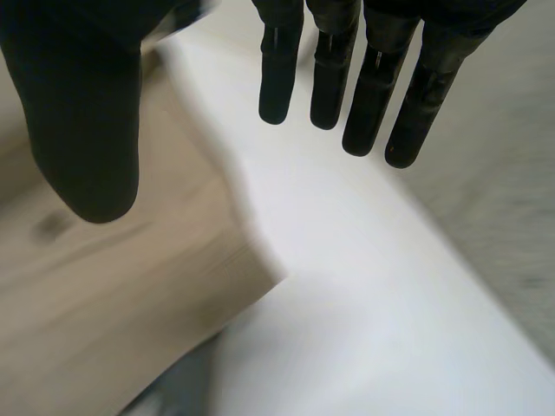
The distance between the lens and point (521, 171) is sixty centimetres.
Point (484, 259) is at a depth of sixty-four centimetres.
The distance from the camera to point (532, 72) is fifty-eight centimetres.
